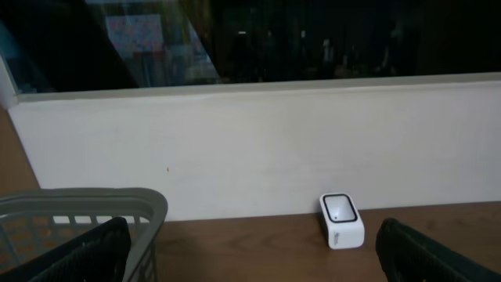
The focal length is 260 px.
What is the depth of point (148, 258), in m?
0.321
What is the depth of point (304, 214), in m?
0.749
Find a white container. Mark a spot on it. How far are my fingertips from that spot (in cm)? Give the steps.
Where the fingertips would meet: pixel (249, 231), depth ~ 9.5 cm
White container: pixel (341, 216), depth ~ 63.2 cm
Ahead = object depth - fingertip depth = 63.2 - 9.5 = 53.7 cm
Right of the fingertips ~ 22.4 cm
Down from the fingertips ~ 15.4 cm
Distance = sqrt(ahead**2 + right**2 + down**2) = sqrt(53.7**2 + 22.4**2 + 15.4**2) = 60.2 cm
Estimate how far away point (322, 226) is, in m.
0.698
